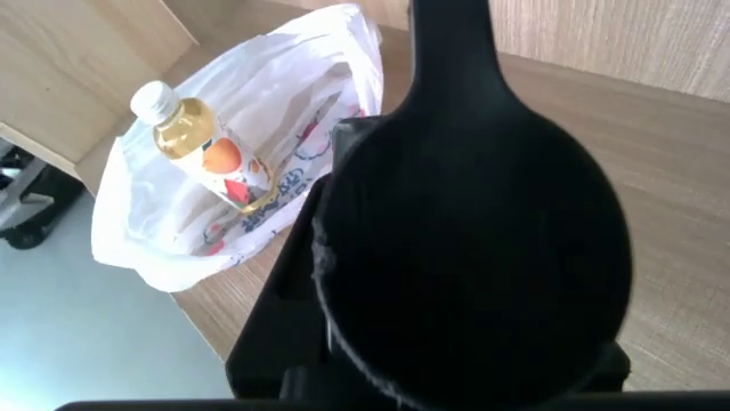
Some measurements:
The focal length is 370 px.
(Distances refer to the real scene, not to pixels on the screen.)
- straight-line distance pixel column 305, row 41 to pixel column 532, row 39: 0.27 metres
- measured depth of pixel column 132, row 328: 1.44 metres
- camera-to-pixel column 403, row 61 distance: 0.52 metres
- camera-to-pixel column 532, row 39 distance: 0.42 metres
